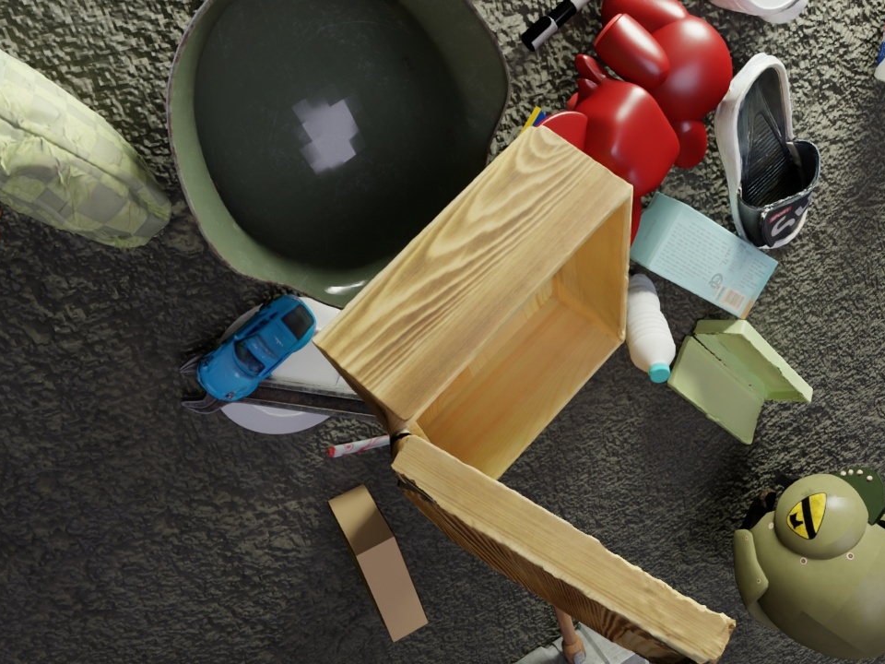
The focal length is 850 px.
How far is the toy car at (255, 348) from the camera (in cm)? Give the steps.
Edges: (205, 392), (308, 307)
Actual size ≈ 10.9 cm
Size in pixels = √((308 - 205)² + (392 - 307)²) = 134 px
Distance from the camera = focal length × actual size / size in pixels = 850 × 10.9 / 134 = 69.1 cm
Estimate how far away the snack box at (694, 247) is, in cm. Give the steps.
Edges: (640, 217), (763, 288)
Actual size ≈ 15.2 cm
Size in pixels = √((763 - 640)² + (288 - 217)²) = 142 px
Distance from the camera = focal length × actual size / size in pixels = 850 × 15.2 / 142 = 91.0 cm
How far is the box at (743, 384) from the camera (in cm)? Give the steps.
Edges: (668, 381), (812, 394)
Actual size ≈ 17.1 cm
Size in pixels = √((812 - 668)² + (394 - 381)²) = 145 px
Distance from the camera = focal length × actual size / size in pixels = 850 × 17.1 / 145 = 100.2 cm
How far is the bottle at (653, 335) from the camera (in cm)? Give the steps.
Edges: (629, 277), (664, 382)
Actual size ≈ 11.1 cm
Size in pixels = √((664 - 629)² + (382 - 277)²) = 111 px
Distance from the camera = focal length × actual size / size in pixels = 850 × 11.1 / 111 = 85.0 cm
